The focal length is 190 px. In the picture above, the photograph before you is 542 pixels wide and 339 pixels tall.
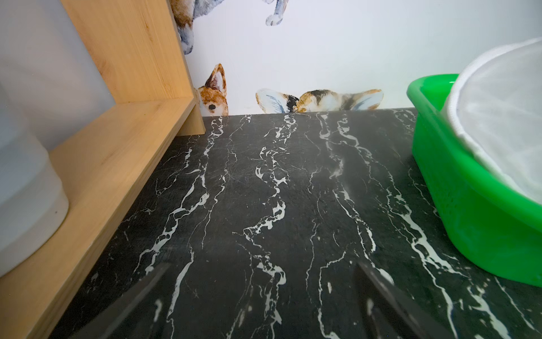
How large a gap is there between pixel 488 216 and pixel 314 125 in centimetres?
28.0

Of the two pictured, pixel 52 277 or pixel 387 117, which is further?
pixel 387 117

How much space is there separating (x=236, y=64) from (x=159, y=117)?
199mm

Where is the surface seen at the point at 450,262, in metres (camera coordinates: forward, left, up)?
(0.189, -0.172, -0.084)

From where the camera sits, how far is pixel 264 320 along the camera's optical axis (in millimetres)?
64

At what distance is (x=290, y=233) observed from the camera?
8.63 inches

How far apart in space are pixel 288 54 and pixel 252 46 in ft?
0.243

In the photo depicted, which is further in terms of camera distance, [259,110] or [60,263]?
[259,110]

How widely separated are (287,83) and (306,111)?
0.262 feet

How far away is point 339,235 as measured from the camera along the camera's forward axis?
0.706 feet

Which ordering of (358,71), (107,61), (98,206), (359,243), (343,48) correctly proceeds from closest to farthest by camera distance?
(98,206), (359,243), (107,61), (343,48), (358,71)

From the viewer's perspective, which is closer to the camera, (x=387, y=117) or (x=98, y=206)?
(x=98, y=206)

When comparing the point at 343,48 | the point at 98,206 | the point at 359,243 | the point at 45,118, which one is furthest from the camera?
the point at 343,48

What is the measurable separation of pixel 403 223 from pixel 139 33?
1.384ft

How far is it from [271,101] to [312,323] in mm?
394

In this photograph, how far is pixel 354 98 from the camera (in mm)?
443

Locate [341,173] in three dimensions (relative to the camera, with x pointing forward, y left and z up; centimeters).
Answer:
(28.7, -10.5, -0.5)

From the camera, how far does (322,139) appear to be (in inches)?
14.00

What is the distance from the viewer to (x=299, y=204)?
24.8 cm

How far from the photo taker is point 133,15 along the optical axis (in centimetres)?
25.4

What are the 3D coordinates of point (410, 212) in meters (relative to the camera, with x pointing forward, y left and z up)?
(0.231, -0.165, -0.048)

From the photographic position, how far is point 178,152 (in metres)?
0.346

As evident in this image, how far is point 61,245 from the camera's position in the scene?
132mm
